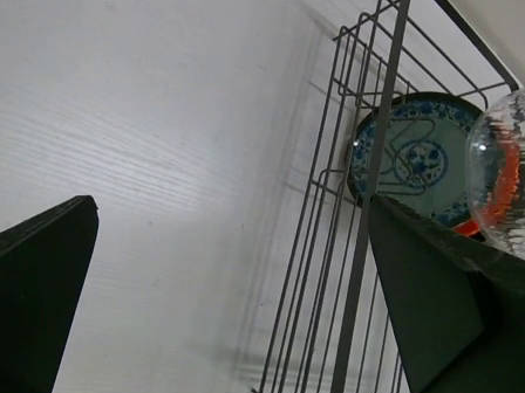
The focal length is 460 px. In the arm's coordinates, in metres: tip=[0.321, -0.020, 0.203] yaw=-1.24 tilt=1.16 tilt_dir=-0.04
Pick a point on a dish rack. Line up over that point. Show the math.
Dish rack: at (307, 365)
Where the gripper would land: (49, 211)
Gap right in the image ≈ 0.241 m
Gap up in the image ≈ -0.145 m
Image right, in the arm's axes = (cos(yaw), sin(yaw)) = (cos(-1.24), sin(-1.24)) = (0.325, -0.946)
Image up, in the arm's axes = (-sin(yaw), cos(yaw)) = (0.946, 0.325)
Move = gap right × image right + gap up × image up = 0.241 × (0.325, -0.946) + (-0.145) × (0.946, 0.325) = (-0.059, -0.275) m
New position = tip + move = (0.321, -0.020) + (-0.059, -0.275) = (0.262, -0.295) m
Length of the move = √((-0.059)² + (-0.275)²) = 0.281 m
Lined up to begin with (within 0.02 m)? 0.281 ≥ 0.02, so no
